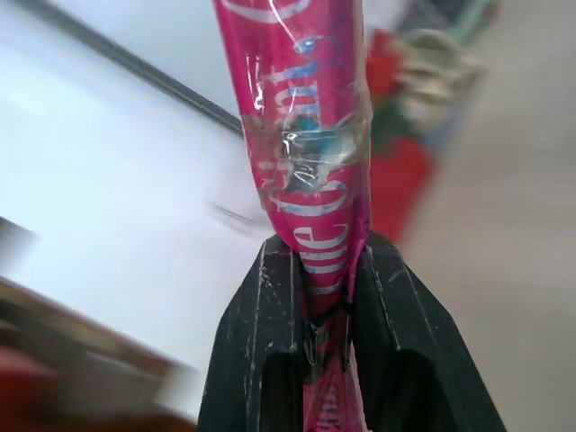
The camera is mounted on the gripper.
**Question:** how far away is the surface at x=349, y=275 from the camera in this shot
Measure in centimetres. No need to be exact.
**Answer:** 7 centimetres

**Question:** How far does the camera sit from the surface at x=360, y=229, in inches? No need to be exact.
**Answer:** 3 inches

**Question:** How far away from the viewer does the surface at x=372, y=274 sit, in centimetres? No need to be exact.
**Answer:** 7 centimetres

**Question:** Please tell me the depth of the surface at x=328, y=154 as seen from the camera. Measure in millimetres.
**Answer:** 62 millimetres

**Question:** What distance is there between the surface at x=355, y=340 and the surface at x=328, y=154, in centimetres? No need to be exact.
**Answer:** 4 centimetres

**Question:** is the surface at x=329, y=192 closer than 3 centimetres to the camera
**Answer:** No

